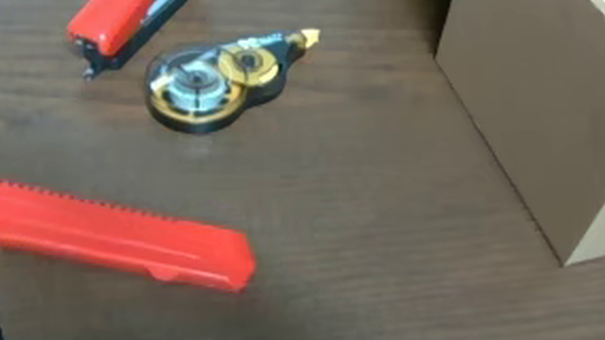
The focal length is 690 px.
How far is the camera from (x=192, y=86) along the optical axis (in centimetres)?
31.2

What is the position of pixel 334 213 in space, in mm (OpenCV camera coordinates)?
(14, 18, 290)

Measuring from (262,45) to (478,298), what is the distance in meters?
0.155

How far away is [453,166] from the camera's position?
0.315 m

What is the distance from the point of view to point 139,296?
256mm

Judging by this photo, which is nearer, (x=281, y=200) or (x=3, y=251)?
(x=3, y=251)

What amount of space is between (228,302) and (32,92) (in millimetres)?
142

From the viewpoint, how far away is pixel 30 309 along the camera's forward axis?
0.816ft

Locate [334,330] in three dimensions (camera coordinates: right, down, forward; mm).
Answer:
(12, 57, 255)

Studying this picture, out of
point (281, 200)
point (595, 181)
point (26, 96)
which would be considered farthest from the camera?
point (26, 96)

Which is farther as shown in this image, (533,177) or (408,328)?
(533,177)

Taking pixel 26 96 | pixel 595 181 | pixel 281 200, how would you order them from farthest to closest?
pixel 26 96 > pixel 281 200 > pixel 595 181

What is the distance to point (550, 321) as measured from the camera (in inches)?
10.48

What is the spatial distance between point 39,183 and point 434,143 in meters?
0.174

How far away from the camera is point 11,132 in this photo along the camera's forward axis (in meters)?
0.301

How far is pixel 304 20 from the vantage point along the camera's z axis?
37.6cm

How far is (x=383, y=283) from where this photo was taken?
270 millimetres

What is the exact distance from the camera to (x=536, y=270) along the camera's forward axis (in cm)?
28.1

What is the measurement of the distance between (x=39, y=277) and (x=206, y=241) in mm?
62

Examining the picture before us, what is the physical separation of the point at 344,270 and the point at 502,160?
0.320 ft

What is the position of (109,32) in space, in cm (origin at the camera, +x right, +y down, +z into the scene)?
(-8.8, -6.2, 31.1)

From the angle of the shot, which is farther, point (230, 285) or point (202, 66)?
point (202, 66)

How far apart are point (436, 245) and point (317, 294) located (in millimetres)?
55
